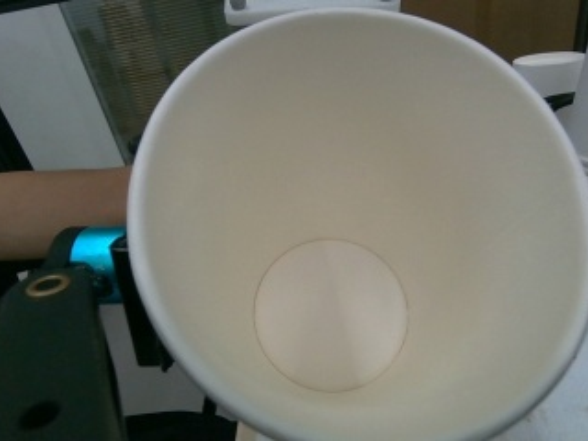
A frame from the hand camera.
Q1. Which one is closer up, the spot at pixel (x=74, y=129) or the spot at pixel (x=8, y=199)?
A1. spot at pixel (x=8, y=199)

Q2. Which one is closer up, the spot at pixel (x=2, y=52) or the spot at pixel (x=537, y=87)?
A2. spot at pixel (x=537, y=87)

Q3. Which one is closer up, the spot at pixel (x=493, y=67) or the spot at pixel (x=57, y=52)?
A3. spot at pixel (x=493, y=67)

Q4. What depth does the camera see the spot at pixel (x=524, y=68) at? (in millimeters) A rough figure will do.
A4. 323

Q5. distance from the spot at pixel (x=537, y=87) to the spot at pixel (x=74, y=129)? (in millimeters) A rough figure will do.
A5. 2964

